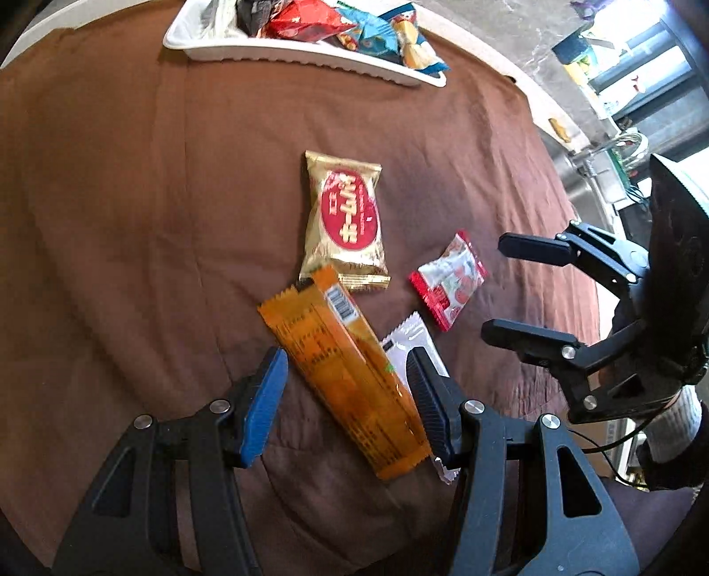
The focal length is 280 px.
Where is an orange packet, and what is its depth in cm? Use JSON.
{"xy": [323, 331], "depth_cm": 12.5}
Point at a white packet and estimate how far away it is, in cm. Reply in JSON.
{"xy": [410, 335], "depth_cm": 14.3}
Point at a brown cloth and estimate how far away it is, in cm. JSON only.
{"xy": [153, 184], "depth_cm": 11.5}
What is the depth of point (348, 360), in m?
0.12
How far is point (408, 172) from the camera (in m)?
0.19
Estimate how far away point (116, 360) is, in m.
0.10
